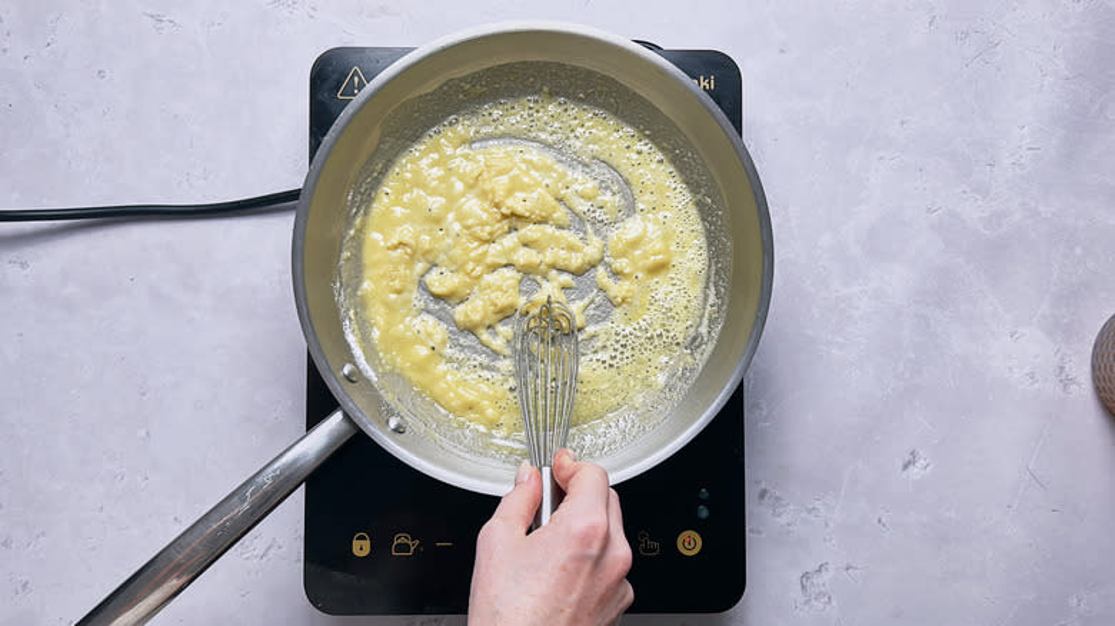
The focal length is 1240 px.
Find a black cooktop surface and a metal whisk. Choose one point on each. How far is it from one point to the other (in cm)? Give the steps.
Black cooktop surface: at (442, 525), depth ~ 77.7 cm
Metal whisk: at (546, 389), depth ~ 76.6 cm
Gap across the image ~ 10.8 cm
Depth gap = 77.7 - 76.6 = 1.1 cm
Straight-line distance = sqrt(gap across the image**2 + depth gap**2) = sqrt(10.8**2 + 1.1**2) = 10.9 cm
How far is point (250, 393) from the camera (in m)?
0.810
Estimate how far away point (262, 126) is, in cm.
81.9
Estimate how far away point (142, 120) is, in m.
0.819
